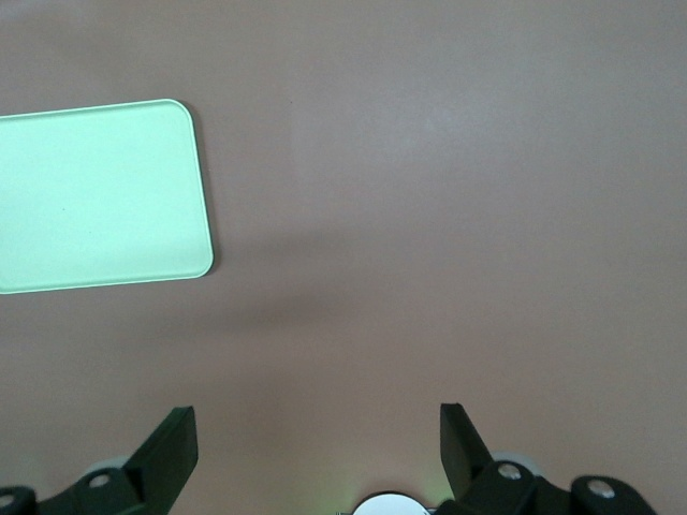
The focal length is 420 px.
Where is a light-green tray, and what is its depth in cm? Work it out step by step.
Position in the image: (103, 203)
Edge pixels: (92, 107), (107, 285)
Size in pixels = √((107 − 92)² + (285 − 107)²) = 179 px
True size ≈ 26.9 cm
Depth = focal length × true size / size in pixels = 420 × 26.9 / 179 = 63.1 cm
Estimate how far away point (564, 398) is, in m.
0.67
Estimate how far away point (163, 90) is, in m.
0.60
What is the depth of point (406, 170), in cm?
60.9
